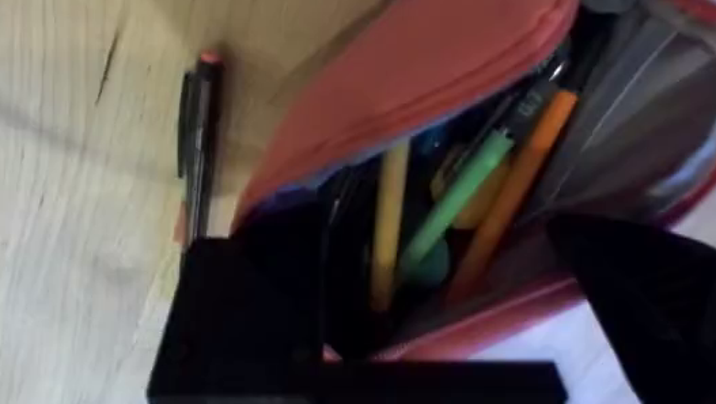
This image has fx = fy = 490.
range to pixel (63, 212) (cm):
21.5
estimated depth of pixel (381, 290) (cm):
21.2
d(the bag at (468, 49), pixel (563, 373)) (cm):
27.5
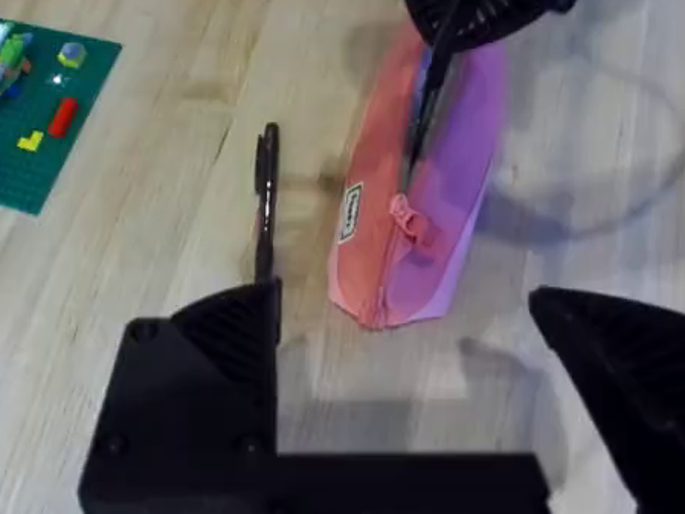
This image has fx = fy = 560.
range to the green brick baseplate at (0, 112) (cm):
42.7
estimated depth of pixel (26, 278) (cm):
38.3
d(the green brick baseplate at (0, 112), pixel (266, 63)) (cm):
22.0
